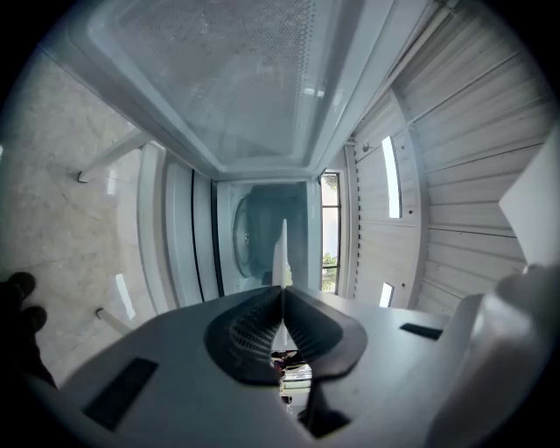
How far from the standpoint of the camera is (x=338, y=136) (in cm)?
12.7

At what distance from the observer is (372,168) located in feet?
7.411

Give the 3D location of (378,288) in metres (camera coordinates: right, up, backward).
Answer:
(1.939, -1.317, -2.120)

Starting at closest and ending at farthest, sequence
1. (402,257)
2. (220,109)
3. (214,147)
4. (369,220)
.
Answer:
(220,109), (214,147), (402,257), (369,220)

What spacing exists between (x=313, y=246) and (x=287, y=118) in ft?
0.721

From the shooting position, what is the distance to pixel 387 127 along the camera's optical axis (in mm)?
1602

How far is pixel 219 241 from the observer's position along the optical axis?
262 millimetres

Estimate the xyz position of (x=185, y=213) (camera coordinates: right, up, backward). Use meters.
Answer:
(-0.171, 0.015, -0.207)

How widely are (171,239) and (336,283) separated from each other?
388.4 cm

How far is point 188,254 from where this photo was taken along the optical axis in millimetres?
208

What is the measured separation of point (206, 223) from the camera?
25.9 centimetres

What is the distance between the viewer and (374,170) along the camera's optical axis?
86.38 inches

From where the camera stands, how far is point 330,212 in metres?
3.226

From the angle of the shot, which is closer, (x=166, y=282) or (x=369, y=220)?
(x=166, y=282)

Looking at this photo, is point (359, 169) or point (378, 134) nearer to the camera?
point (378, 134)

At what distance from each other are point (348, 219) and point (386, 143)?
6.347ft

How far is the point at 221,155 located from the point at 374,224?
2.934 meters

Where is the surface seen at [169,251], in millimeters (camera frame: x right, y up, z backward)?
(-183, -48, -176)

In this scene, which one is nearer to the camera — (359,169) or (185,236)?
(185,236)

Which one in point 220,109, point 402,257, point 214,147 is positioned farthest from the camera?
point 402,257

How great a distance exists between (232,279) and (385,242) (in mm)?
2683

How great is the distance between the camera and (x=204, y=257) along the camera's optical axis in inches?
9.67

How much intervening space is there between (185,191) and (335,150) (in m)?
0.252
